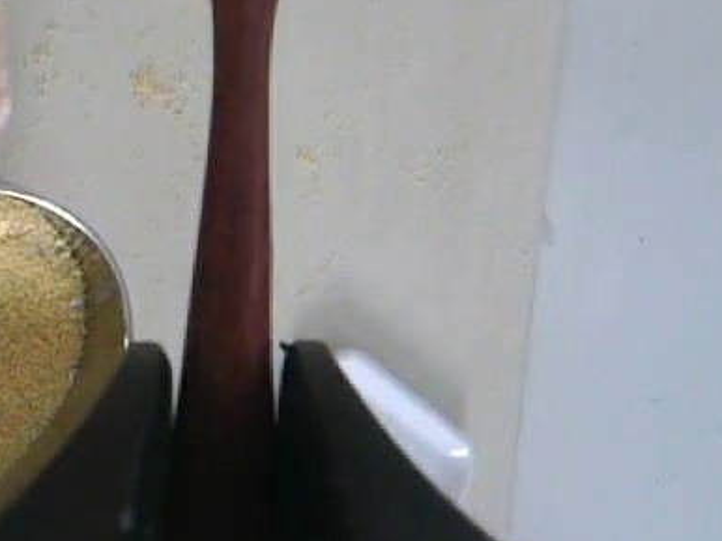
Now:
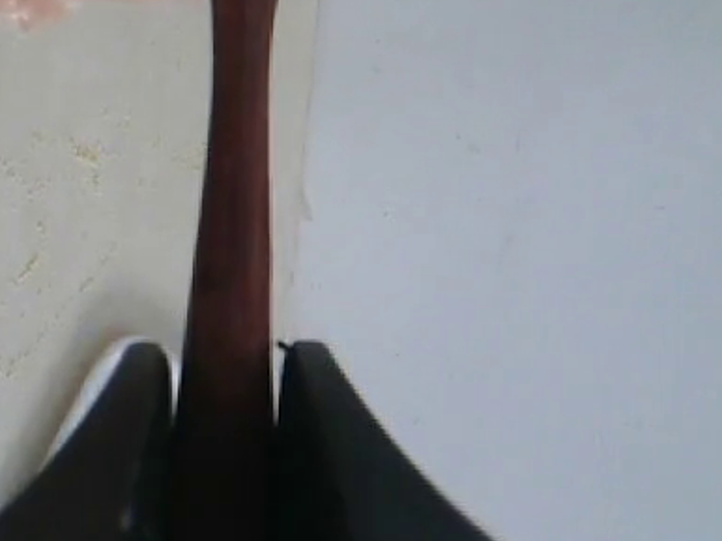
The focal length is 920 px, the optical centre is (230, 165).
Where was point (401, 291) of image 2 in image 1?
[660, 325]
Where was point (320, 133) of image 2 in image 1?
[565, 150]
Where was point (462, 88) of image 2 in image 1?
out of view
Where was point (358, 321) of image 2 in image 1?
[608, 357]
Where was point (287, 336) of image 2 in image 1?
[526, 370]
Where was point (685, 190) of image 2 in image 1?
out of view
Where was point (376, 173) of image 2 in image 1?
[630, 192]
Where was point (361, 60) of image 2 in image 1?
[613, 69]
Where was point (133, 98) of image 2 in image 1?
[356, 102]
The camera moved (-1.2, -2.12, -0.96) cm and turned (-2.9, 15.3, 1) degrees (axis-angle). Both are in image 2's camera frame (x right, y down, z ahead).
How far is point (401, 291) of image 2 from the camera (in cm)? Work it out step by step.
Same point in image 1: (660, 325)
Lens distortion: small
Corrected for the turn = (660, 325) rotated by (2.9, -15.3, -1) degrees = (388, 261)
Shift in y = 261 - 291 = -30 px
Pixels from centre = 261 - 165 = 96 px
Depth = (focal length * move down - pixels from centre * move ahead) / shift = (920 * (-2.12) - 96 * (-0.96)) / (-30) = (-1950.4 - (-92.16)) / (-30) = -1858.24 / (-30) = 61.9 cm
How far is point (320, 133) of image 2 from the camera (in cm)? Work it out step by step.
Same point in image 1: (565, 150)
Lens distortion: small
Corrected for the turn = (565, 150) rotated by (2.9, -15.3, -1) degrees = (305, 102)
Shift in y = 102 - 133 = -31 px
Pixels from centre = 102 - 165 = -63 px
Depth = (focal length * move down - pixels from centre * move ahead) / shift = (920 * (-2.12) - (-63) * (-0.96)) / (-31) = (-1950.4 - 60.48) / (-31) = -2010.88 / (-31) = 64.9 cm
